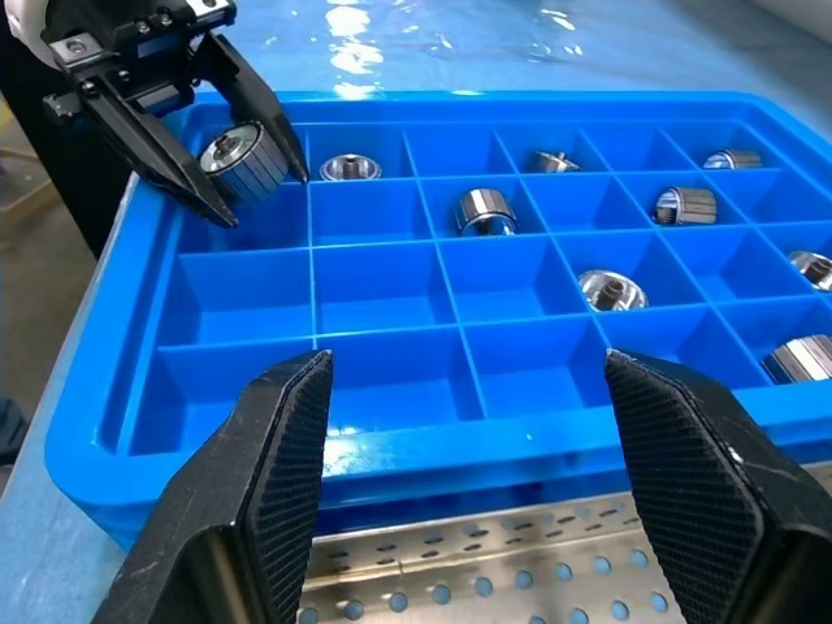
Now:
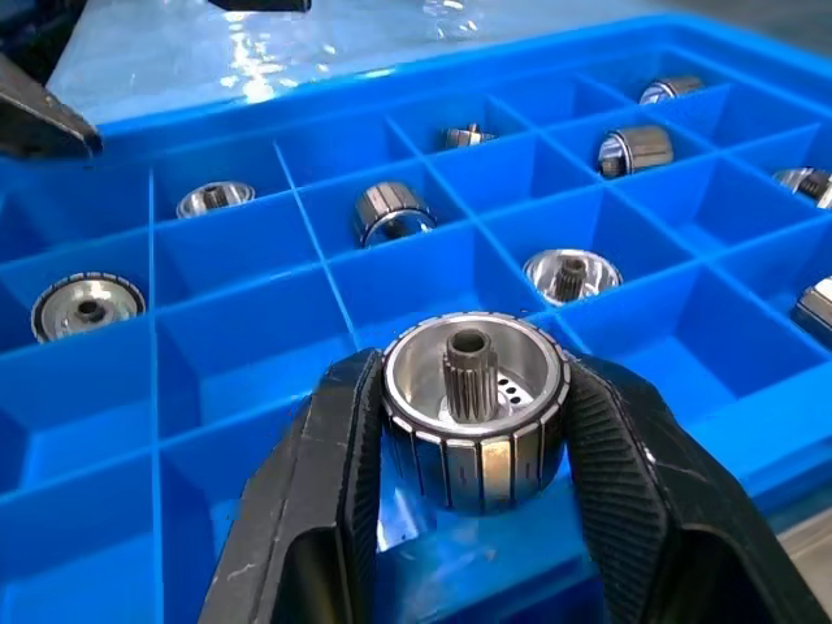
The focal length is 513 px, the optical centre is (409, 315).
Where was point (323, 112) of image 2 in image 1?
[446, 118]
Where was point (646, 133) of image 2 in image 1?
[699, 195]
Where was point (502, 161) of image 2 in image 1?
[578, 191]
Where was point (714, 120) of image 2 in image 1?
[760, 195]
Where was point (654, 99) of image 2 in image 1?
[717, 164]
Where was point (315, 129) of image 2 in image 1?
[436, 130]
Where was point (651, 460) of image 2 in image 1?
on the gripper
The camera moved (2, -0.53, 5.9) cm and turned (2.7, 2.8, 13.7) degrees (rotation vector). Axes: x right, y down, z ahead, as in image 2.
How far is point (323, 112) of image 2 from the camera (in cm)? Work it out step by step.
Same point in image 1: (446, 118)
Lens distortion: small
Without the rotation = (446, 118) rotated by (-2.7, -2.8, -13.7) degrees = (377, 145)
Shift in x = 377 − 323 = 54 px
Pixels from centre = 377 − 409 = -32 px
Depth = (focal length × move right − pixels from centre × move ahead) ÷ shift = (513 × 2 − (-32) × 5.9) ÷ 54 = (1026 − (-188.8)) ÷ 54 = 1214.8 ÷ 54 = 22.5 cm
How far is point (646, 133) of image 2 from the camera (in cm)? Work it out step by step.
Same point in image 1: (699, 195)
Lens distortion: small
Without the rotation = (699, 195) rotated by (-2.7, -2.8, -13.7) degrees = (632, 163)
Shift in y = 163 − 133 = 30 px
Pixels from centre = 163 − 315 = -152 px
Depth = (focal length × move down − pixels from centre × move ahead) ÷ shift = (513 × (-0.53) − (-152) × 5.9) ÷ 30 = (-271.89 − (-896.8)) ÷ 30 = 624.91 ÷ 30 = 20.8 cm
